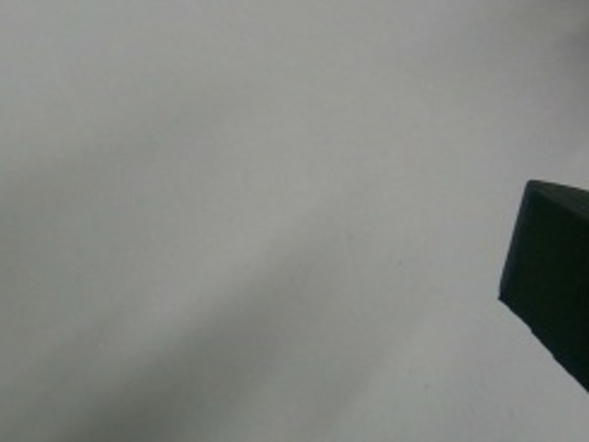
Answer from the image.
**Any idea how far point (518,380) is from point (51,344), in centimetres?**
14

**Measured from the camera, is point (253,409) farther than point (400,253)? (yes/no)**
No

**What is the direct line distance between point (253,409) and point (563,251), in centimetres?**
8

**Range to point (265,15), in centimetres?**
20

